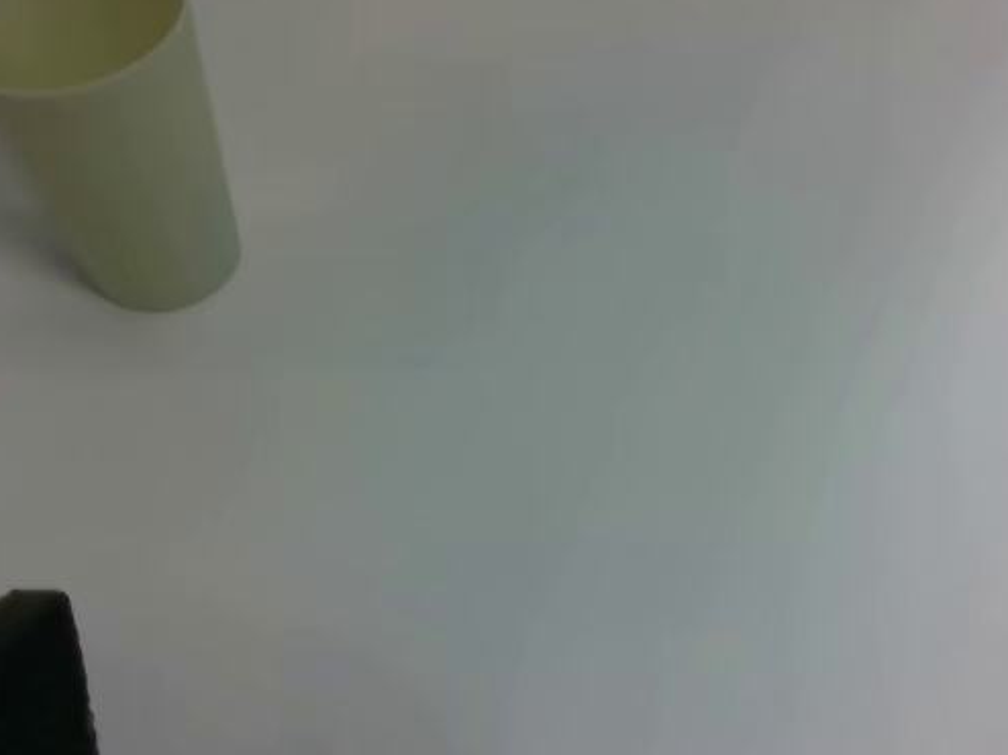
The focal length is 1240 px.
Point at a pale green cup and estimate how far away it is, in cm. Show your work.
Pixel: (98, 123)
Opposite edges: (6, 150), (209, 96)
Apparent size = sqrt((209 - 6)^2 + (150 - 96)^2) = 210 px
True size: about 6.3 cm
Distance from the camera = focal length * true size / apparent size = 1240 * 6.3 / 210 = 37.2 cm
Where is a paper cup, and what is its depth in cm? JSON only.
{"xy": [133, 166], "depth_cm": 38.8}
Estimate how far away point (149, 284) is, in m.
0.44
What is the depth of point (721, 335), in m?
0.46
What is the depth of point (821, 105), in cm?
54.6
